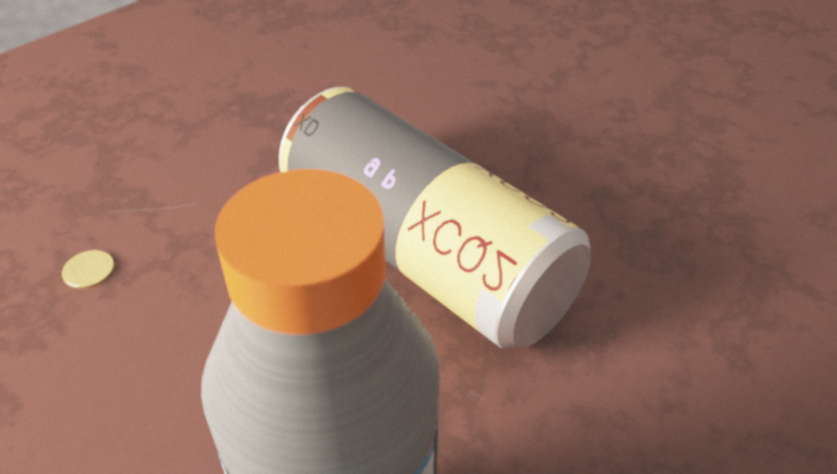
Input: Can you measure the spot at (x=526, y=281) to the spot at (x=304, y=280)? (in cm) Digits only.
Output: 15
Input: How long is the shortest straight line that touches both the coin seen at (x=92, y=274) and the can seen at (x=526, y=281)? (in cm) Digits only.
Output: 8
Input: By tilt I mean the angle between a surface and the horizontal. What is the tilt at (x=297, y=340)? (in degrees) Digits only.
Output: 67
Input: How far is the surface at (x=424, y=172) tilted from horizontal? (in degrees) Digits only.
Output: 12
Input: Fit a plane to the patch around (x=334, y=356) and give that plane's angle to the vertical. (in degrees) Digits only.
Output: 24
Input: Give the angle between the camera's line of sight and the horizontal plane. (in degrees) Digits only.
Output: 45
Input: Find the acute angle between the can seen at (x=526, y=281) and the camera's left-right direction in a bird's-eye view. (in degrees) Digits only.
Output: 45
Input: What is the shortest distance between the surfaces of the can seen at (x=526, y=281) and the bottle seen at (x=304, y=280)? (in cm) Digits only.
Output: 6
